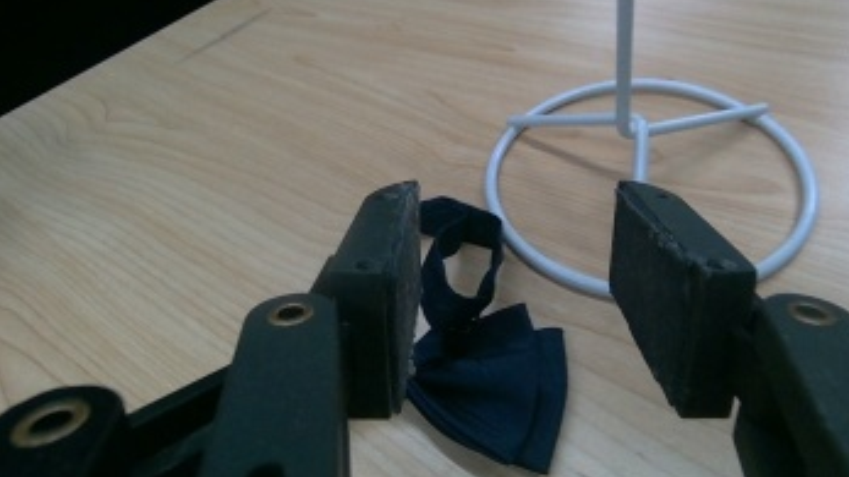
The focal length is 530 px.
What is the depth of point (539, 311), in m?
0.194
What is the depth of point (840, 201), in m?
0.208
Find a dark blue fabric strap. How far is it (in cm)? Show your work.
Pixel: (485, 390)
Opposite edges: (431, 330), (561, 340)
Span in the image = √((561 − 431)² + (340 − 330)²) = 130 px
True span ≈ 4.4 cm
Distance from the camera = focal length × true span / span in the image = 530 × 4.4 / 130 = 17.9 cm
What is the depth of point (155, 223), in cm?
26.2
